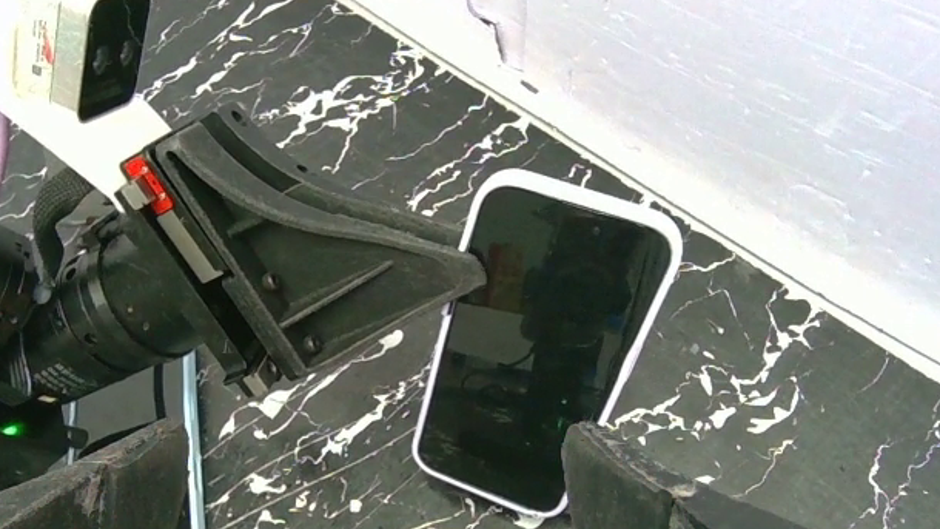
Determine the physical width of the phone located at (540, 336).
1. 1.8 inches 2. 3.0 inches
2.
